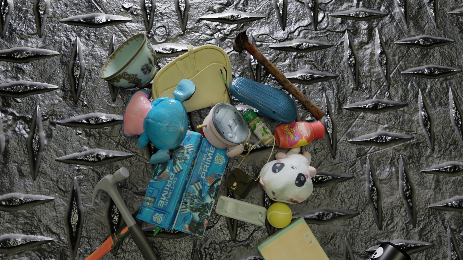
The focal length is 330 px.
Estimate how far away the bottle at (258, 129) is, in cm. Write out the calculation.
Opposite edges: (245, 111), (271, 143)
True span ≈ 11.1 cm
Apparent span = sqrt((271 - 245)^2 + (143 - 111)^2) = 41 px
Depth = focal length * true span / apparent span = 330 * 11.1 / 41 = 89.3 cm
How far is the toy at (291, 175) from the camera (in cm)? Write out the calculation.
Opposite edges: (259, 173), (316, 173)
True span ≈ 14.9 cm
Apparent span = 316 - 259 = 57 px
Depth = focal length * true span / apparent span = 330 * 14.9 / 57 = 86.3 cm
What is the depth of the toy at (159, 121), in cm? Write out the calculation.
Opposite edges: (189, 79), (150, 163)
True span ≈ 22.5 cm
Apparent span = sqrt((189 - 150)^2 + (163 - 79)^2) = 93 px
Depth = focal length * true span / apparent span = 330 * 22.5 / 93 = 79.8 cm
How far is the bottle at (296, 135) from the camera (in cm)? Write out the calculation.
Opposite edges: (275, 139), (324, 128)
True span ≈ 14.0 cm
Apparent span = sqrt((324 - 275)^2 + (139 - 128)^2) = 50 px
Depth = focal length * true span / apparent span = 330 * 14.0 / 50 = 92.4 cm
